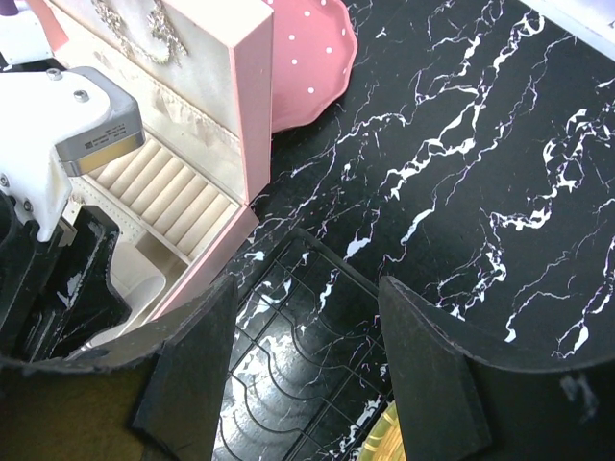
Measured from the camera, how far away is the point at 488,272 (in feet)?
1.255

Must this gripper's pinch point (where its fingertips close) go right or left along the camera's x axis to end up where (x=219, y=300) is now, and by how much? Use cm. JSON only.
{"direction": "left", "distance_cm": 2.7}

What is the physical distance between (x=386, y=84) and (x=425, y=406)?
0.389 meters

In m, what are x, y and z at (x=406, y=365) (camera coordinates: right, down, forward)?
(0.027, 0.037, 0.106)

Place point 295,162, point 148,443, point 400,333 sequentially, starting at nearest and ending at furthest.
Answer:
1. point 148,443
2. point 400,333
3. point 295,162

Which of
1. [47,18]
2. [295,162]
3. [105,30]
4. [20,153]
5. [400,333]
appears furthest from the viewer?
[295,162]

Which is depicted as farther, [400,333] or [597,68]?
[597,68]

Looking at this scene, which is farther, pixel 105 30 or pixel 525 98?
pixel 525 98

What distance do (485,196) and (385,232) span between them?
0.114 metres

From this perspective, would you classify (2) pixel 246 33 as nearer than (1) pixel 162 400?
No

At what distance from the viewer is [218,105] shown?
23.4 centimetres

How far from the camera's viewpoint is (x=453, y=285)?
38.1 cm

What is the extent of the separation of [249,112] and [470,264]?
0.286 meters

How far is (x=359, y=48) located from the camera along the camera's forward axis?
1.379ft

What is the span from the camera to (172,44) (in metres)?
0.208

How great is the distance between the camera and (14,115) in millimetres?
143

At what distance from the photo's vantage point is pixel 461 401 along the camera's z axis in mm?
68

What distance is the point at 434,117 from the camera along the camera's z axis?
16.06 inches

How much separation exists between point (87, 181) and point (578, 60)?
525mm

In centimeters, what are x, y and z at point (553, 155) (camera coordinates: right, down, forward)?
(26.0, -8.6, 40.1)

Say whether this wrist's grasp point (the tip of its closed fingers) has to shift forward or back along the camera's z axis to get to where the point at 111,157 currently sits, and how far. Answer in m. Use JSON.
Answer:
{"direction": "forward", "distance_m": 0.022}

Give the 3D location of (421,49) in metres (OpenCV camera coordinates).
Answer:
(0.124, -0.209, 0.420)

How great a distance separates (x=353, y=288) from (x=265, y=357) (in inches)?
4.35

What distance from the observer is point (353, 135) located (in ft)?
1.329

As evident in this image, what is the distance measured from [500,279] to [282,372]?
0.238 metres

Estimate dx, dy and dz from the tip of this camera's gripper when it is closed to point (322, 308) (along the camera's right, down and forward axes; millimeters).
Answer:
(13, 55, 229)

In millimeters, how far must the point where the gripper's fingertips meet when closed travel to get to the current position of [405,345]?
52
